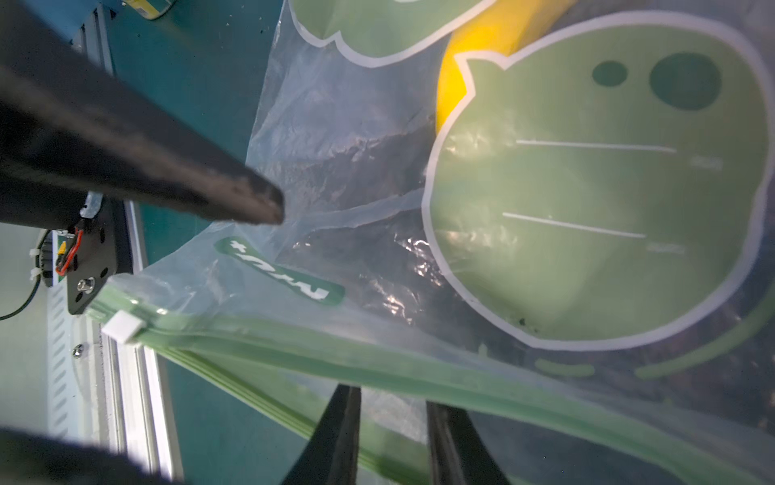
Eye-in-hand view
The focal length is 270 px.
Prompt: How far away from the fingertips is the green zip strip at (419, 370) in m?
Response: Around 0.013 meters, I'd say.

